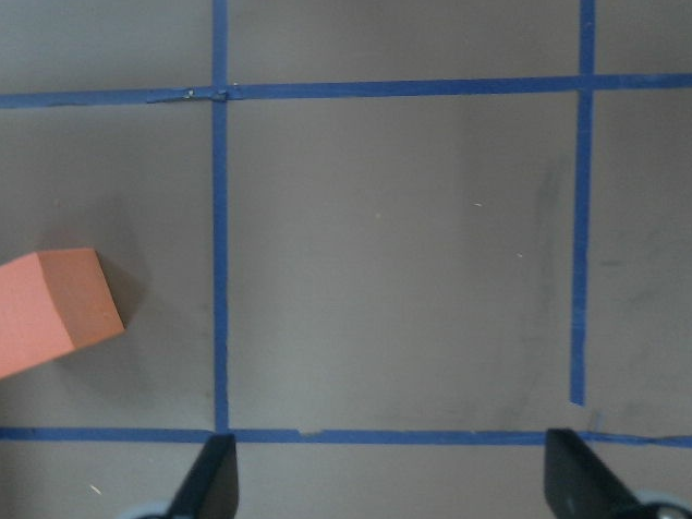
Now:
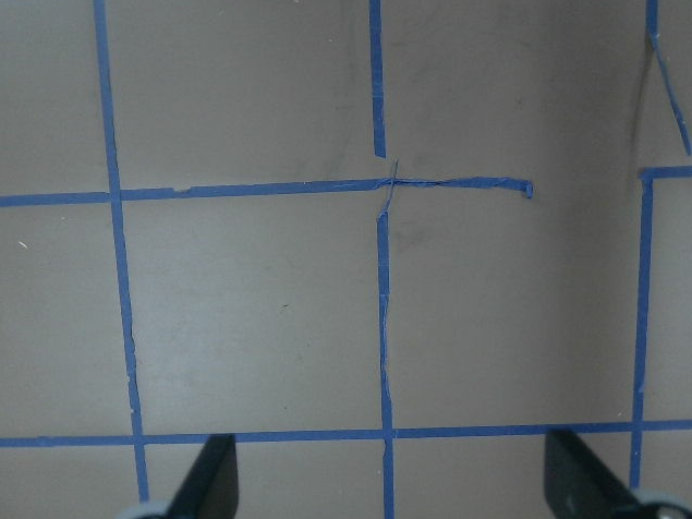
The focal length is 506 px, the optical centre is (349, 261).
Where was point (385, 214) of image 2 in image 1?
hidden
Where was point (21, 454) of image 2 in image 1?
out of view
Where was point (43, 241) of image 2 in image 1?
[122, 486]
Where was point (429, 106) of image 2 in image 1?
[646, 342]
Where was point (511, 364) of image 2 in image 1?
out of view
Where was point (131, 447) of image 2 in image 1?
out of view
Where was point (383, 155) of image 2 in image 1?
[580, 401]
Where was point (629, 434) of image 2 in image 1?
out of view
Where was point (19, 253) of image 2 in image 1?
[90, 499]
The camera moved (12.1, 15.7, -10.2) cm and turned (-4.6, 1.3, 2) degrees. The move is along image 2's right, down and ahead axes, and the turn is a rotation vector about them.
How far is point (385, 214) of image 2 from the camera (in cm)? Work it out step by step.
Same point in image 1: hidden, so can't triangulate
Depth by eye ≈ 46.2 cm
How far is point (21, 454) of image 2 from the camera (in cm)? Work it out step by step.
Same point in image 1: out of view, so can't triangulate
Depth by eye ≈ 50.6 cm
